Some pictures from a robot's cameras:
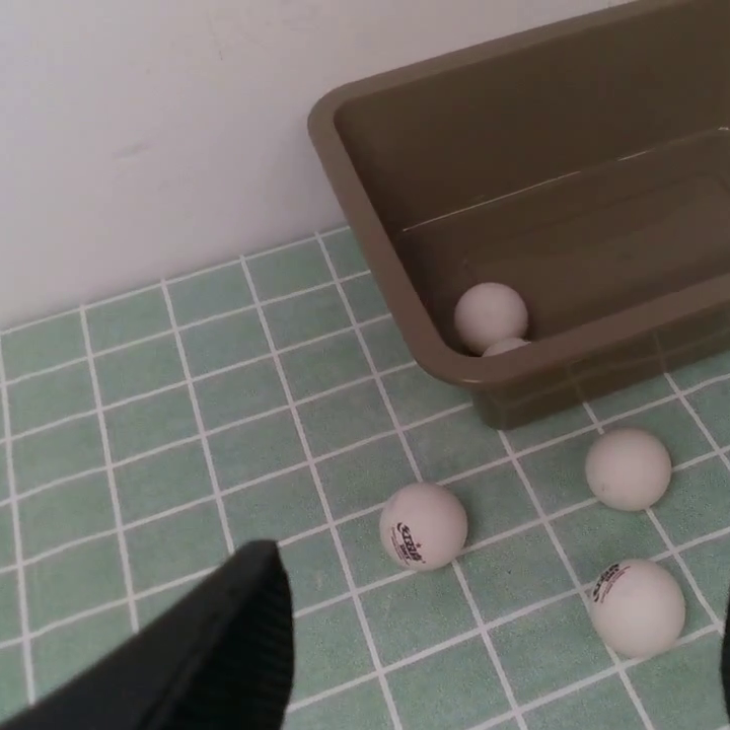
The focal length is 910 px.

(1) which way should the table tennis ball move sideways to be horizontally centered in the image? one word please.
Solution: left
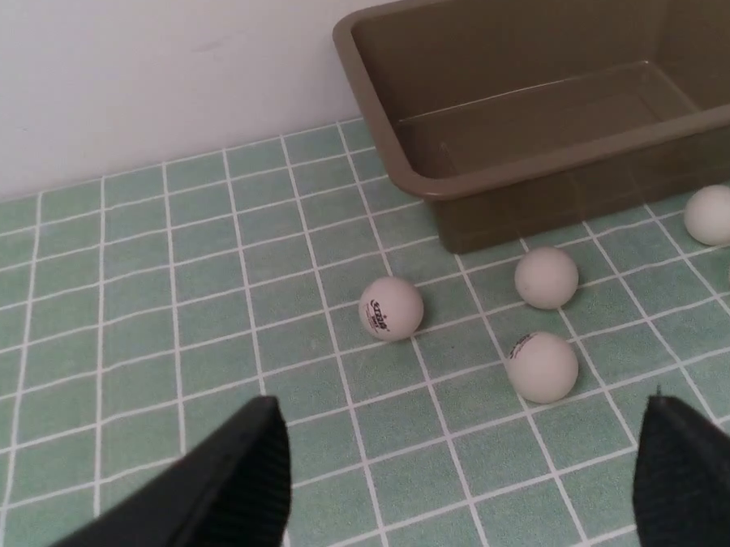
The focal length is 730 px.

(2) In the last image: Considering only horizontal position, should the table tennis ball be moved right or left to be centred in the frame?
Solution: left
